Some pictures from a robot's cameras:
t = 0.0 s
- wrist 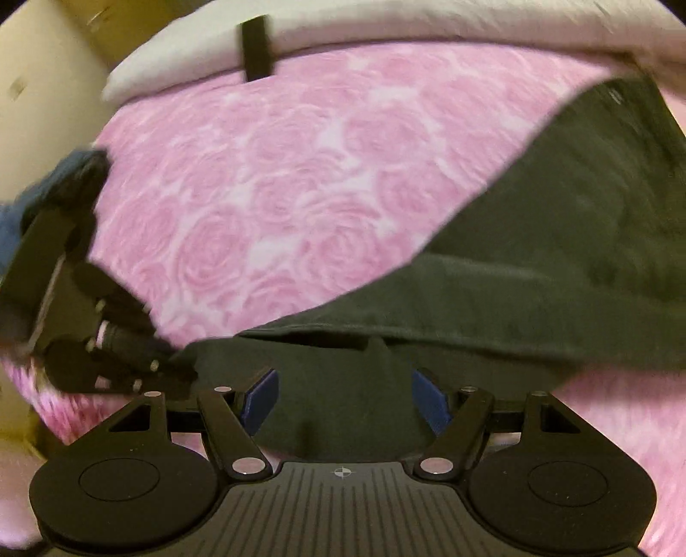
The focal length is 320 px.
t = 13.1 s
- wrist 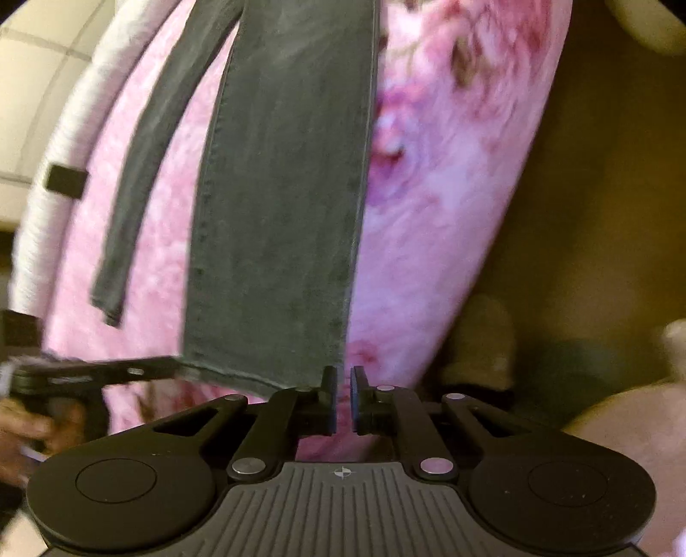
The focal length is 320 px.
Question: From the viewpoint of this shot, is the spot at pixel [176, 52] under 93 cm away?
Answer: Yep

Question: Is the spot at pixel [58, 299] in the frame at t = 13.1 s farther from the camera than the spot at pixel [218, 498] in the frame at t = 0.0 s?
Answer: Yep

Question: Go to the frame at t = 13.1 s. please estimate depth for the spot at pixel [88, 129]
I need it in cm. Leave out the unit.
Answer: 55.7

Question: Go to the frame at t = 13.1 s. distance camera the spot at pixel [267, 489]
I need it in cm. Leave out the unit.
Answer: 5.1

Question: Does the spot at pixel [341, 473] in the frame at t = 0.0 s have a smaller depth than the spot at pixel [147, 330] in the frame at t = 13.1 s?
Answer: Yep

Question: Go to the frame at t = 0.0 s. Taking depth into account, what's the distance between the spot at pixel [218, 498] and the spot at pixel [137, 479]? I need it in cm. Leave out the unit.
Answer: 1.7

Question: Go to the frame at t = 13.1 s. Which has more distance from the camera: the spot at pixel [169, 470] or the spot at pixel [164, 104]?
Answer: spot at pixel [164, 104]

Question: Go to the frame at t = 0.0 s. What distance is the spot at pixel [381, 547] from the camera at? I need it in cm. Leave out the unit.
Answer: 3.8

